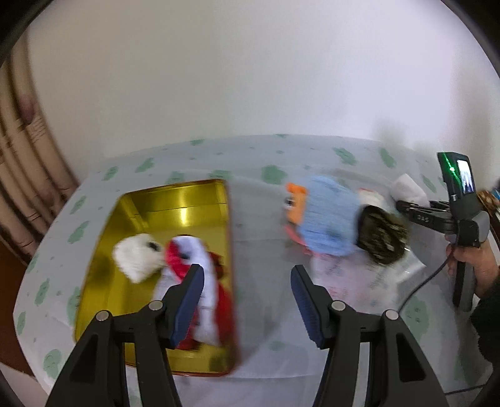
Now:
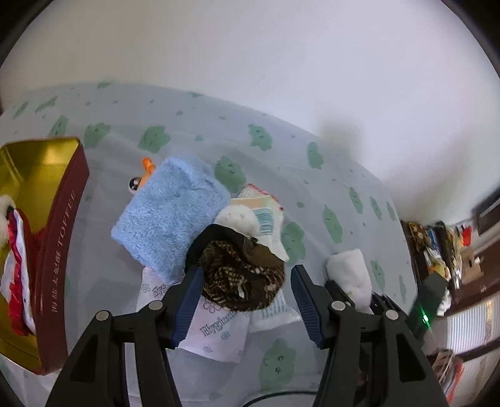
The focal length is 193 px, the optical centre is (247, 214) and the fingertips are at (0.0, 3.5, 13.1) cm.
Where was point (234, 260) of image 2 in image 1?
[384, 224]
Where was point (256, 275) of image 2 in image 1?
[396, 231]
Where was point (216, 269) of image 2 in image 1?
[375, 233]
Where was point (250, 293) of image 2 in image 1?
[393, 245]
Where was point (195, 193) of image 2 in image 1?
[341, 193]
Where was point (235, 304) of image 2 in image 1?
[388, 258]
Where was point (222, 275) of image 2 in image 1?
[379, 237]
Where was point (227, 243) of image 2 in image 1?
[378, 214]
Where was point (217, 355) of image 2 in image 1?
[381, 305]
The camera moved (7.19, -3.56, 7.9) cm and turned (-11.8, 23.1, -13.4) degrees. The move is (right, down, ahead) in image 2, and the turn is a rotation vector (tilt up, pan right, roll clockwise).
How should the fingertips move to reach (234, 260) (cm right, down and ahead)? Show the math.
Same point in image 1: (384, 224)
Lens distortion: too large to triangulate
Depth ≈ 12.5 cm
Right of the camera = (x − centre x) × depth ÷ focal length = (234 − 247) × 12.5 ÷ 193 = -0.8 cm
Down from the camera = (y − centre y) × depth ÷ focal length = (260 − 214) × 12.5 ÷ 193 = 3.0 cm
From the fingertips = (right, down, depth) − fingertips = (-0.8, 3.0, 12.5) − (0.0, 3.5, 13.1) = (-0.8, -0.5, -0.6) cm
If I closed now, would that point be between the fingertips? yes
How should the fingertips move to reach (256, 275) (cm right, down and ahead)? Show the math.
Same point in image 1: (396, 231)
Lens distortion: too large to triangulate
Depth ≈ 13.1 cm
Right of the camera ≈ 0.6 cm
Down from the camera ≈ 4.3 cm
From the fingertips = (right, down, depth) − fingertips = (0.6, 4.3, 13.1) − (0.0, 3.5, 13.1) = (0.6, 0.8, 0.0) cm
If I closed now, would that point be between the fingertips? yes
